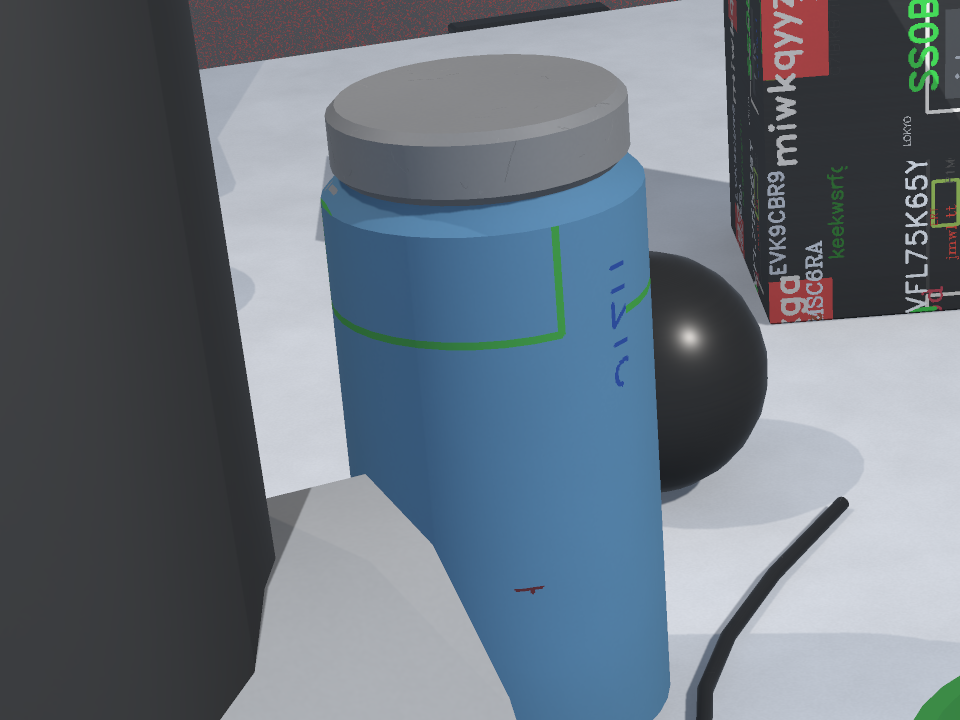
point (x=139, y=649) vs the jar at pixel (x=509, y=360) farther = The jar at pixel (x=509, y=360).
point (x=273, y=480) depth value = 643 millimeters.
sensor-to-point (x=83, y=34) distance = 223 millimeters.
nearer of point (x=61, y=446) and point (x=681, y=469) = Point (x=61, y=446).
estimated 3D distance, the jar at pixel (x=509, y=360) to point (x=681, y=469) = 156 millimeters.
point (x=699, y=232) observed depth = 814 millimeters.
distance between point (x=746, y=652) and point (x=273, y=480) = 170 millimeters.
